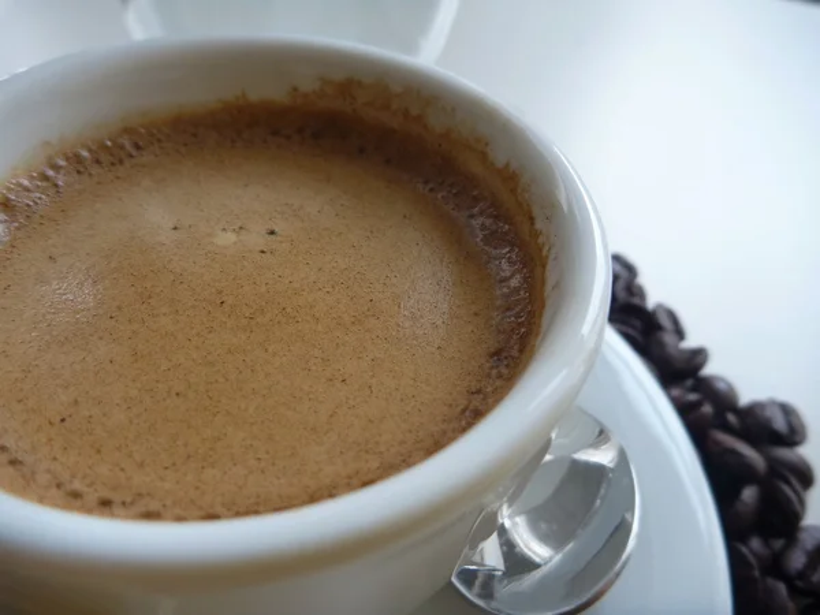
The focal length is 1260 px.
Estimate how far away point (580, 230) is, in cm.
15.5
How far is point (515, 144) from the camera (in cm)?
16.9
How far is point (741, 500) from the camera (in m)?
0.191
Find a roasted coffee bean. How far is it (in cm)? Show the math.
Position in the image: (772, 424)
Edge pixels: (738, 414), (805, 432)
Apparent size = √((805 - 738)² + (432 - 414)²) = 69 px
Actual size ≈ 1.1 cm
Distance from the camera = focal length × actual size / apparent size = 1260 × 1.1 / 69 = 20.1 cm
